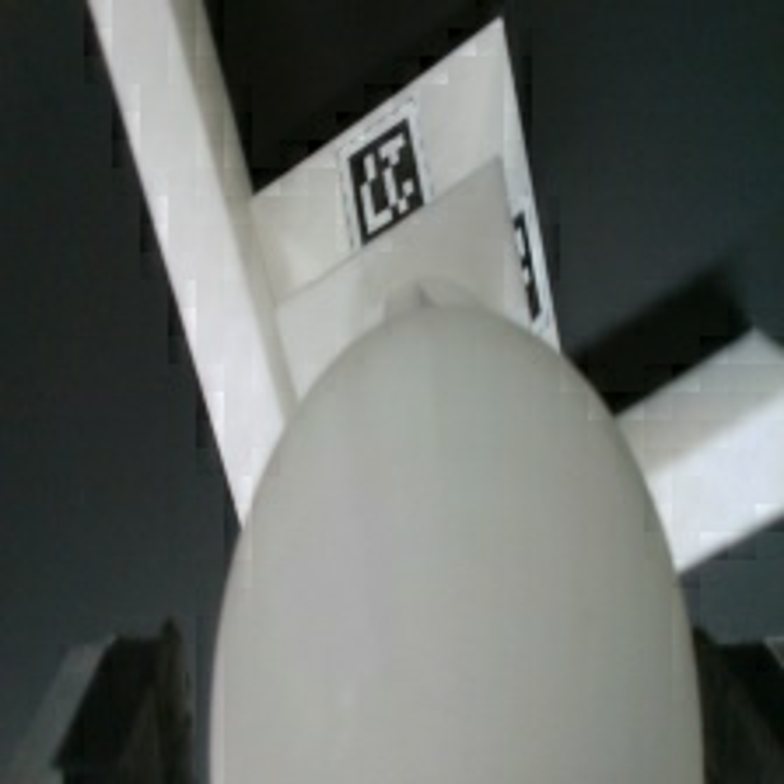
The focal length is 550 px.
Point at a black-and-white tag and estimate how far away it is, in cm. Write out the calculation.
Location: (386, 176)
Endpoints: (344, 182), (426, 166)
Apparent size = √((426 − 344)² + (182 − 166)²) = 84 px
Actual size ≈ 2.6 cm
Depth = focal length × actual size / apparent size = 550 × 2.6 / 84 = 17.0 cm
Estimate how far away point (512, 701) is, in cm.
5.0
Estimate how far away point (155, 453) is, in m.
0.201
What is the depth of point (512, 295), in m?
0.127
